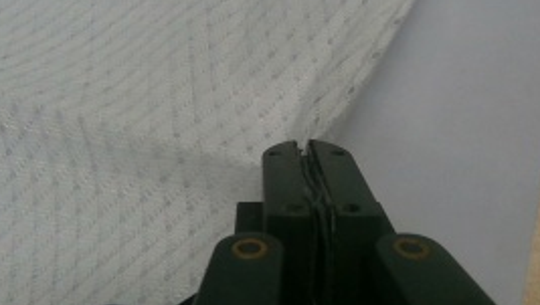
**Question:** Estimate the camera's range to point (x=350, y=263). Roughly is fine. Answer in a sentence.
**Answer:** The range from the camera to point (x=350, y=263) is 8 cm.

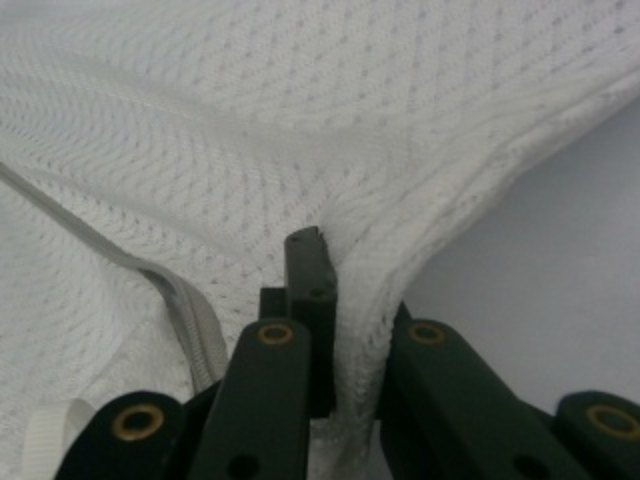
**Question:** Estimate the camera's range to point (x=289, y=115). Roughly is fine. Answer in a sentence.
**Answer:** The range from the camera to point (x=289, y=115) is 15 cm.

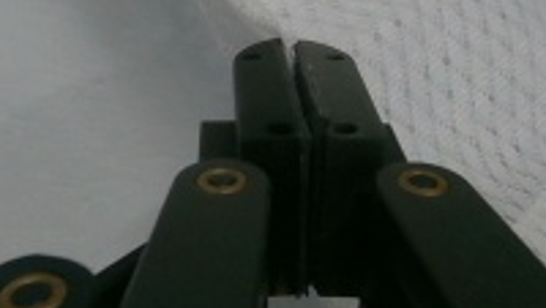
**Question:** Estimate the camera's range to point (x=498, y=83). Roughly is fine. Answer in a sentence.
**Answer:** The range from the camera to point (x=498, y=83) is 16 cm.

